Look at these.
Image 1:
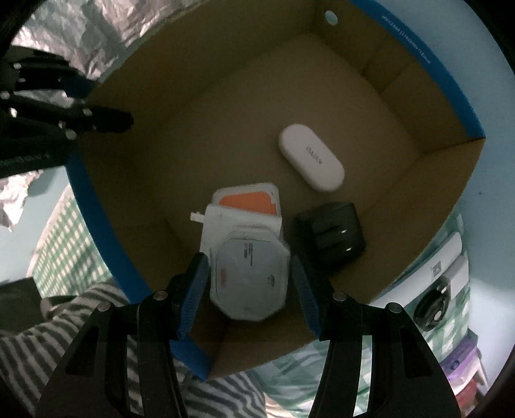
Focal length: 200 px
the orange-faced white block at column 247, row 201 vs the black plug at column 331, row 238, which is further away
The orange-faced white block.

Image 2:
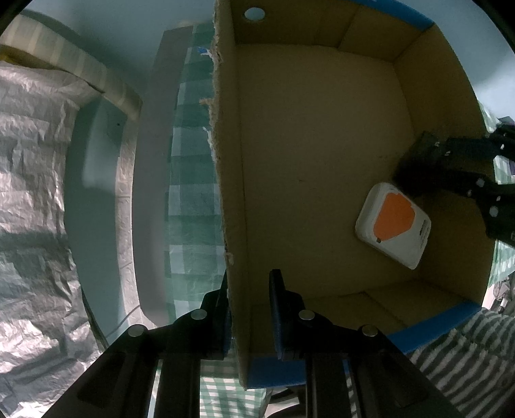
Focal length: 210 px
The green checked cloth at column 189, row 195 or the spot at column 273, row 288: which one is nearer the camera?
The spot at column 273, row 288.

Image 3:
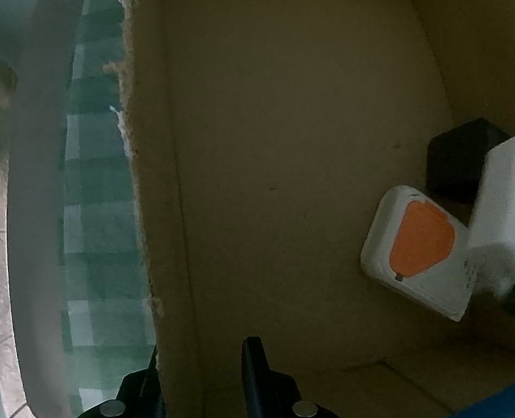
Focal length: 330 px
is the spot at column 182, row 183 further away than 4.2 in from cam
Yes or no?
Yes.

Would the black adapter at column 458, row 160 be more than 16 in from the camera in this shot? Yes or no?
No.

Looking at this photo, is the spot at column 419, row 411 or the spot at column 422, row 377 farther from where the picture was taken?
The spot at column 422, row 377.

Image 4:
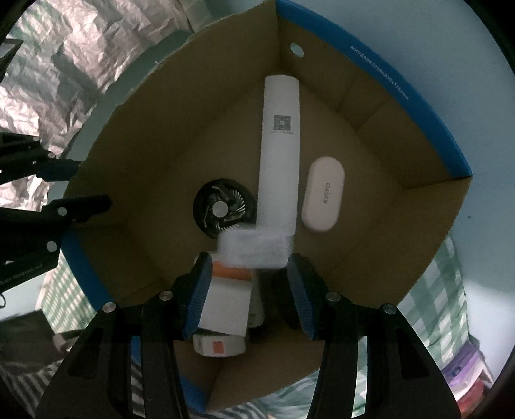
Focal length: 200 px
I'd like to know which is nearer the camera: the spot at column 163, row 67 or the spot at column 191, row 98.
The spot at column 163, row 67.

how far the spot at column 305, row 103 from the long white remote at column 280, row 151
2.8 in.

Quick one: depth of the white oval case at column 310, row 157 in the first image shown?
6.4 in.

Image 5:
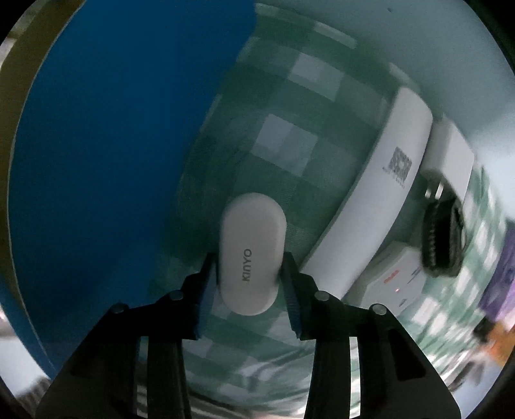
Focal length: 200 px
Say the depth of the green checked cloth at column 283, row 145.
5.2 in.

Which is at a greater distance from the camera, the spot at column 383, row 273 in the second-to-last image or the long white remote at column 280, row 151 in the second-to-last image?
The long white remote at column 280, row 151 in the second-to-last image.

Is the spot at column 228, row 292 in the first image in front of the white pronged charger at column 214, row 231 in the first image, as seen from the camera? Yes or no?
Yes.

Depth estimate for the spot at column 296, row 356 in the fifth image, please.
6.1 in.

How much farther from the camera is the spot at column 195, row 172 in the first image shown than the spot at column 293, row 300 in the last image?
5.0 in.

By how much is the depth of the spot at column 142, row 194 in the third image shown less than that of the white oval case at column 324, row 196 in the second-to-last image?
3.1 in.

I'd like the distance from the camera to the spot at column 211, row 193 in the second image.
7.8 in.

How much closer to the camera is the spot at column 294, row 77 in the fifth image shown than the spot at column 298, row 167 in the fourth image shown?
2.5 in.

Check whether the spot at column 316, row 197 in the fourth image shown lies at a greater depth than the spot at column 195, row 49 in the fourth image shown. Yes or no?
Yes.

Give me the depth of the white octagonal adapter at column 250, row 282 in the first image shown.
4.4 in.

